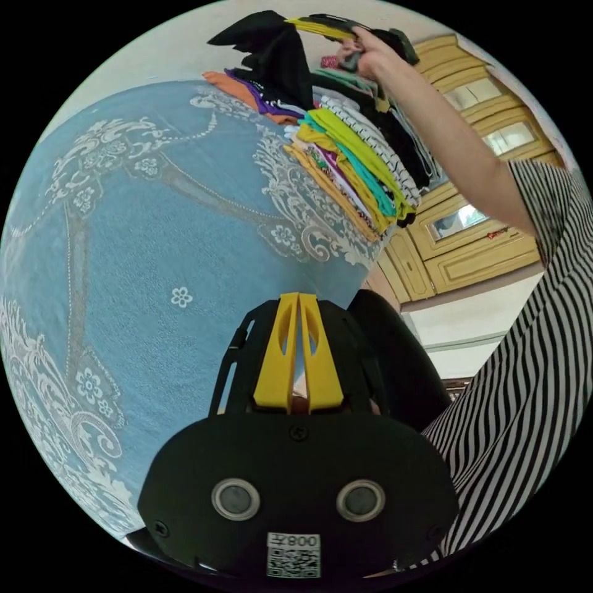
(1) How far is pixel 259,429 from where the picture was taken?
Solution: about 4.8 centimetres
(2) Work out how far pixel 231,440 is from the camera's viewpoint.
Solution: about 4.4 centimetres
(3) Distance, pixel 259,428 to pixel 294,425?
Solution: about 1.2 centimetres
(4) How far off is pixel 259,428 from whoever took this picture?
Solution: about 4.8 centimetres
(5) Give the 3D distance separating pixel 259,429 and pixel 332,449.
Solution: about 2.5 centimetres
